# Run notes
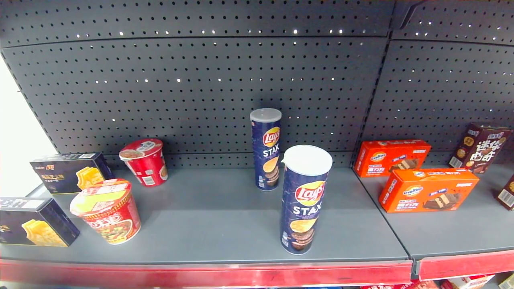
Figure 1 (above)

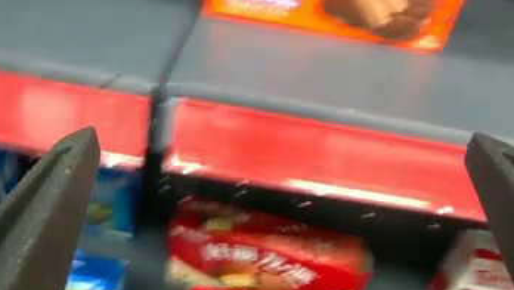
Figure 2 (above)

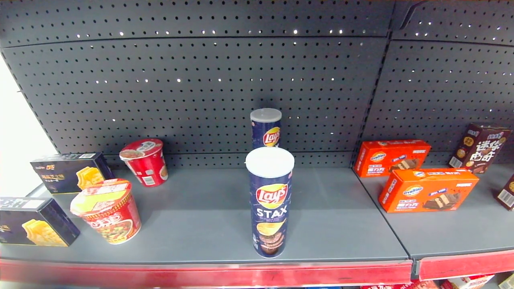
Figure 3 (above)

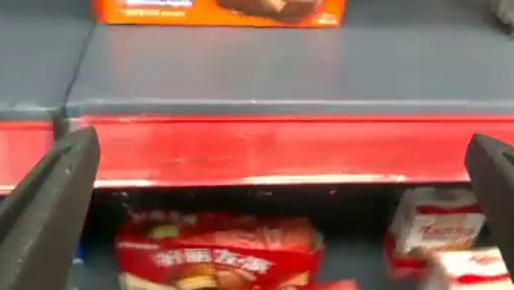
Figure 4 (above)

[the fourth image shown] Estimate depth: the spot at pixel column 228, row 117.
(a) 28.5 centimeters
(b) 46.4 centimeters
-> a
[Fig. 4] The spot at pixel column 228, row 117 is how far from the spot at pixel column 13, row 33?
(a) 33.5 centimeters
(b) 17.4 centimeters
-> b
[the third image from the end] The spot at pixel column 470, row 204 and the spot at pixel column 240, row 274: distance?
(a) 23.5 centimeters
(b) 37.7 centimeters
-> b
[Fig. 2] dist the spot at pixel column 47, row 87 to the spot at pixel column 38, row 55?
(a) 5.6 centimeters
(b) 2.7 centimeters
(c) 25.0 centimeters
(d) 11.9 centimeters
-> b
